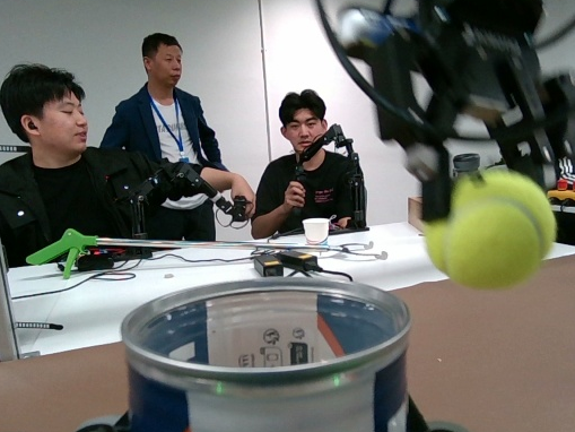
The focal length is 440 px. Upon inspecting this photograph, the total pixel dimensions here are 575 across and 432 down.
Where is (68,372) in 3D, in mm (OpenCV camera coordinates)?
(-262, 188, 524)

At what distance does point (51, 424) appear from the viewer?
42.5 centimetres

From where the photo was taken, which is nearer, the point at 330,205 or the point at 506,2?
the point at 506,2

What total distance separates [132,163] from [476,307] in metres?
1.273

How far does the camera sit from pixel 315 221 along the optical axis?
122.1 centimetres

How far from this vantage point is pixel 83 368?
0.533 meters

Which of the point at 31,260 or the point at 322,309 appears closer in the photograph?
the point at 322,309

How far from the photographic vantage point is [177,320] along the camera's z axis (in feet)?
0.452

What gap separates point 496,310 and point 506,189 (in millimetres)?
483

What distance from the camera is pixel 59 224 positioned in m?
1.393

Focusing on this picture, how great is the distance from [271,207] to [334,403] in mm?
1730

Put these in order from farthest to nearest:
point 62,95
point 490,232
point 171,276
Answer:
point 62,95 > point 171,276 > point 490,232

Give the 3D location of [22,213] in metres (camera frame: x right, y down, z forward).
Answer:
(-0.785, -0.007, 1.330)

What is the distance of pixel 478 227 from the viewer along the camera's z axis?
24.8 centimetres

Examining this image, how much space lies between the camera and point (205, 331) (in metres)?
0.143

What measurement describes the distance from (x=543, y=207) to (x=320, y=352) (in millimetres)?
174

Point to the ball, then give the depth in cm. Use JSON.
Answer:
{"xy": [491, 227], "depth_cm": 24.5}

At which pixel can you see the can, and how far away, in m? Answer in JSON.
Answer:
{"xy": [266, 395], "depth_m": 0.084}

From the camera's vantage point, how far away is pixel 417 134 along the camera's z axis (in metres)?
0.271
